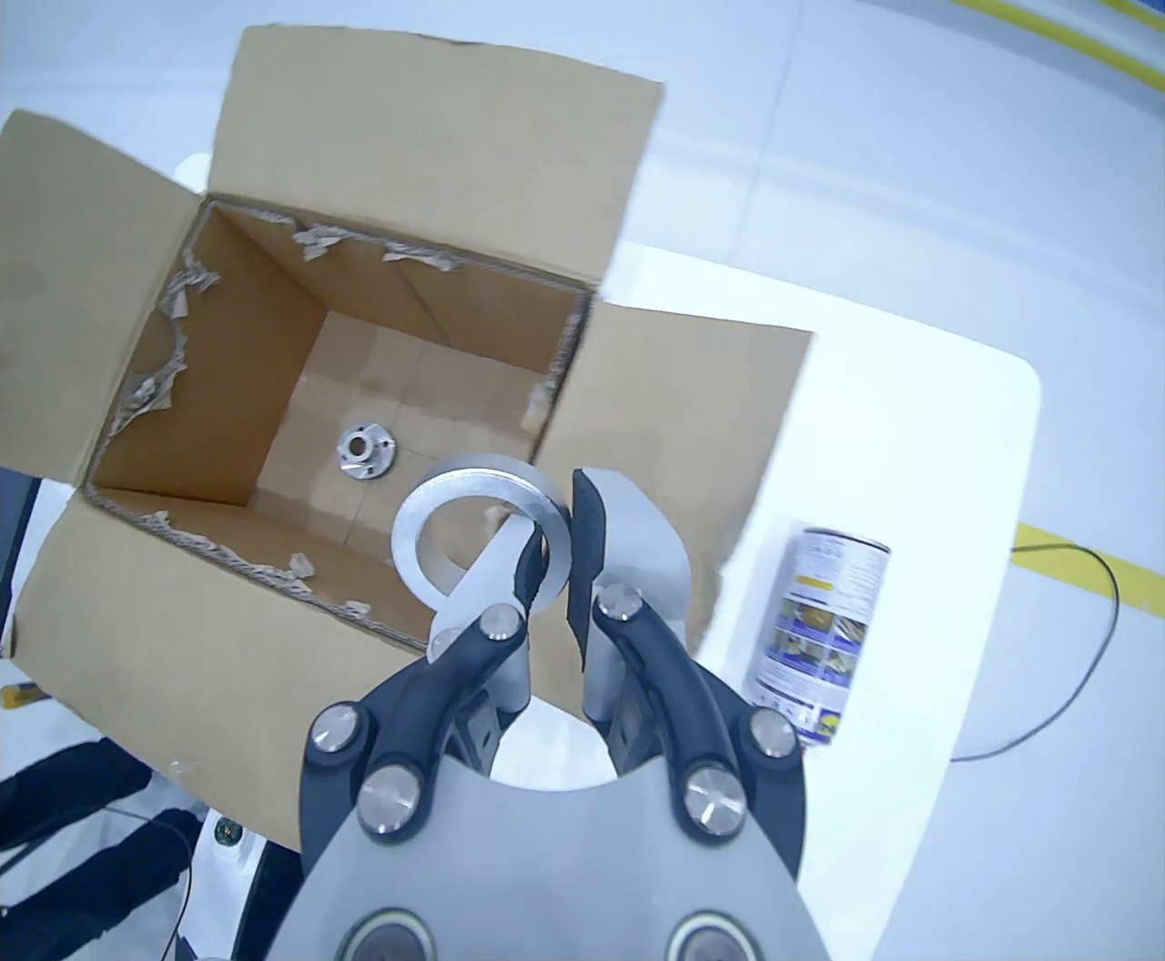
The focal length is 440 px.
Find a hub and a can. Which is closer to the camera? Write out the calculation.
Hub: pixel (364, 451), depth ≈ 42.1 cm
Can: pixel (819, 629), depth ≈ 33.3 cm
Depths: 33.3 < 42.1
Closer: can
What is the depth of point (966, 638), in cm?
36.9
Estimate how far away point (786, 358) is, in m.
0.224
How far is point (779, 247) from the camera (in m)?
1.065
